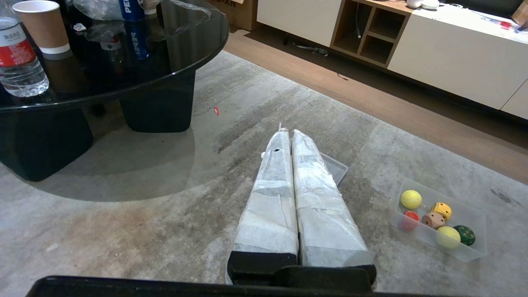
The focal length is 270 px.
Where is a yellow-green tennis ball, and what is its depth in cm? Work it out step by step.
Location: (411, 197)
Edges: (400, 199), (421, 199)
Size in pixels = 421 - 400 = 21 px
True size: about 6.9 cm
Depth = focal length * true size / size in pixels = 270 * 6.9 / 21 = 88.7 cm
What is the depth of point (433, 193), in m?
0.935
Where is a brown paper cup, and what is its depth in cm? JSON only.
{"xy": [41, 23], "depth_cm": 57.5}
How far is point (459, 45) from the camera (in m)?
1.290
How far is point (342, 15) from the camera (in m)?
1.571
